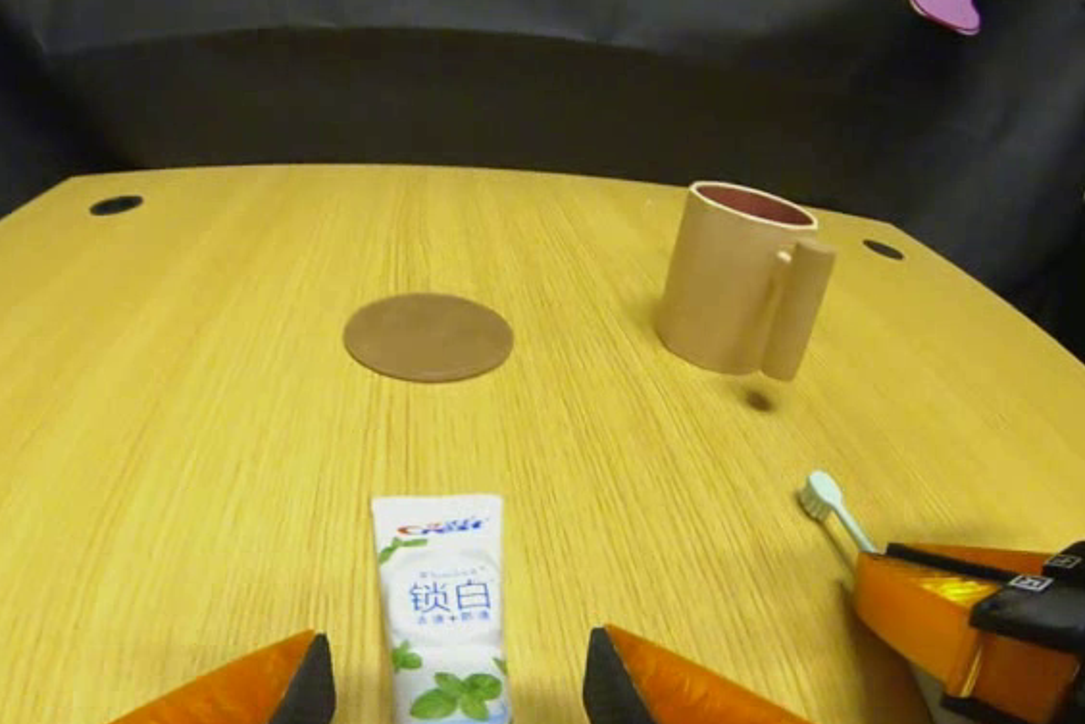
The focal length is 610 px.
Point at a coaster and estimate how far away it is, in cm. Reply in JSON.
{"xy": [428, 339], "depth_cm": 31.7}
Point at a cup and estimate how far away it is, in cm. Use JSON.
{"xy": [737, 278], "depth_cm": 26.9}
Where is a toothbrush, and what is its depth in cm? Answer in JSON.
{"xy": [830, 503], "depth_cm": 21.7}
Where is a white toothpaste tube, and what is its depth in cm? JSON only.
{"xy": [453, 692], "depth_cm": 14.7}
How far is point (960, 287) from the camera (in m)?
0.502
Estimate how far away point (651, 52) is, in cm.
52.8
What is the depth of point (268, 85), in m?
0.527
